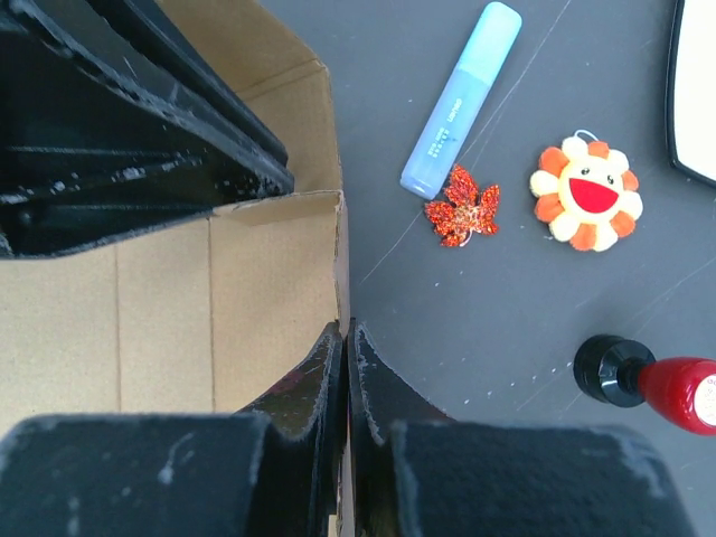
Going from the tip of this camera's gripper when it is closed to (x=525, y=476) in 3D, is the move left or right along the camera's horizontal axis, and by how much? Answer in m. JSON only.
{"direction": "right", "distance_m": 0.016}

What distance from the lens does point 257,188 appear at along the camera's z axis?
0.451ft

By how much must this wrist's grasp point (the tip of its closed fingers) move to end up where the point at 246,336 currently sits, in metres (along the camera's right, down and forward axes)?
(-0.049, 0.010, 0.060)

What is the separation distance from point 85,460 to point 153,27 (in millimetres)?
110

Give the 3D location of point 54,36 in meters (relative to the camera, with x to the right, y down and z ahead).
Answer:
(-0.052, -0.040, 0.074)

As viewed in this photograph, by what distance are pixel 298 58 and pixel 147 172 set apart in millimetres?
80

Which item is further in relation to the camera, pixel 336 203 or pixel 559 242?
pixel 559 242

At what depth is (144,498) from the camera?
0.03 metres

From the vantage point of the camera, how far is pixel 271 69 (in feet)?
0.56

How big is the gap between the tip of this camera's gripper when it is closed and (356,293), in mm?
100

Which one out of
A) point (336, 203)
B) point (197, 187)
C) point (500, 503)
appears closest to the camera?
point (500, 503)

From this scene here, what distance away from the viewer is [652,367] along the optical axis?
224 millimetres

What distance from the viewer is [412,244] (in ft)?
0.83

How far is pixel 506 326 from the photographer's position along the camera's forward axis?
0.861ft

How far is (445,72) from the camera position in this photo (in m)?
0.26

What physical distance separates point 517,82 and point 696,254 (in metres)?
0.16

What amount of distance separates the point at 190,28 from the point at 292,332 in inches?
4.85

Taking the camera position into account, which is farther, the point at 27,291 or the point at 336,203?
the point at 27,291

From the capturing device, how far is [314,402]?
8.3cm

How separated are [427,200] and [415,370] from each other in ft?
0.32

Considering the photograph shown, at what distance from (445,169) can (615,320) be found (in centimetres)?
14.6

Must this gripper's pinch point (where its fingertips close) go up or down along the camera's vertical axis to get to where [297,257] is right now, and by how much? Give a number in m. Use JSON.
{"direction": "up", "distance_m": 0.026}

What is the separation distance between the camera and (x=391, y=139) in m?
0.25

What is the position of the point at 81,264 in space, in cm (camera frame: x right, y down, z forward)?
(-14.0, -0.4, 21.9)

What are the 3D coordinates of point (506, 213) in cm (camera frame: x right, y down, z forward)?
(8.9, -3.6, 26.3)

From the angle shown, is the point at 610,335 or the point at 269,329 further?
the point at 610,335

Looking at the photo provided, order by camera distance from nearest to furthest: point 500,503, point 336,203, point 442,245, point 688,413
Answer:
1. point 500,503
2. point 336,203
3. point 688,413
4. point 442,245
